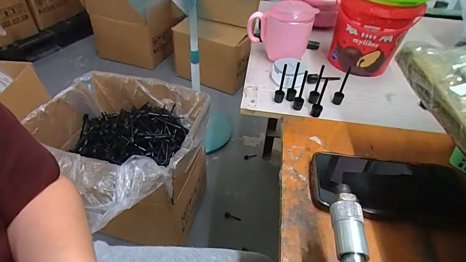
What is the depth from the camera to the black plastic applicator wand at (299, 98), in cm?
41.7
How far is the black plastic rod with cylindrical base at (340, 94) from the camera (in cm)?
43.5
